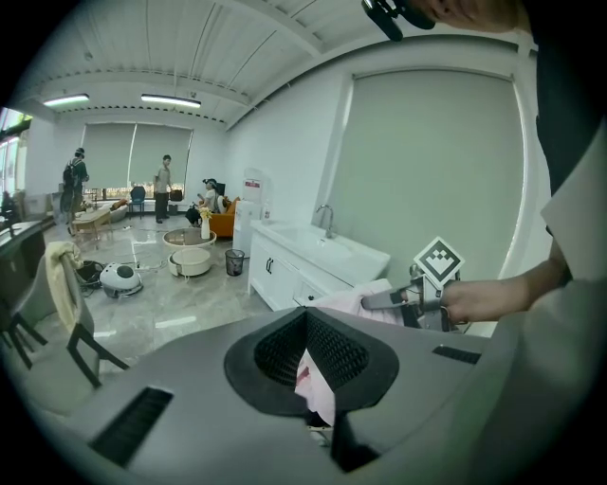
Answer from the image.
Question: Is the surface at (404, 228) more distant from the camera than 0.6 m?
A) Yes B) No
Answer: A

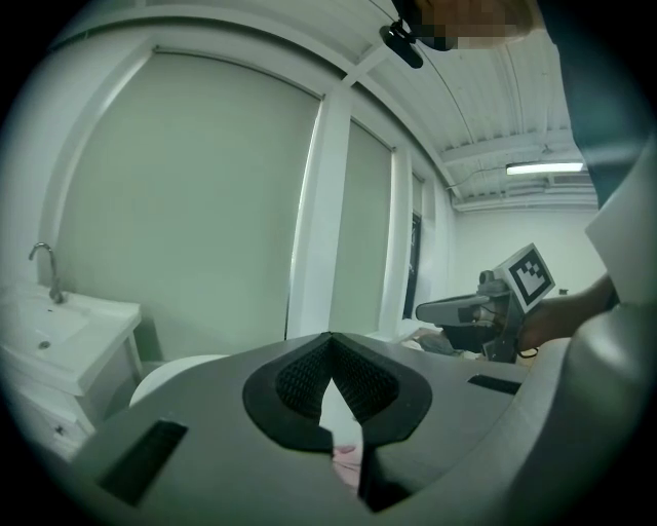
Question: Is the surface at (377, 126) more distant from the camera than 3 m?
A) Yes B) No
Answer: B

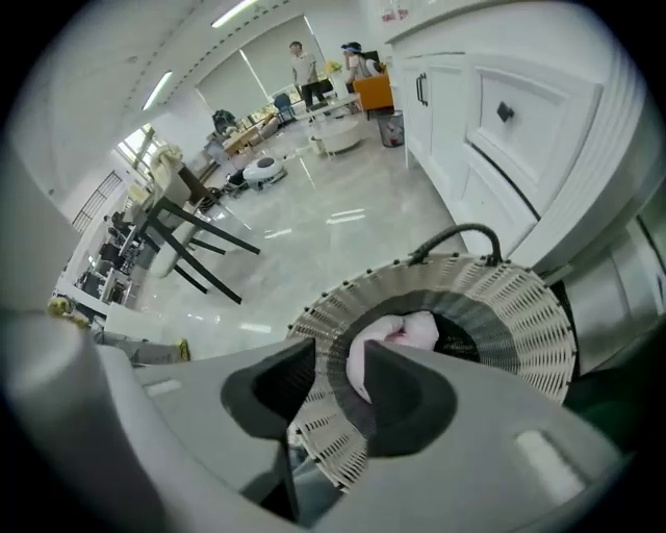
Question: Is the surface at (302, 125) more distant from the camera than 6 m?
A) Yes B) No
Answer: B

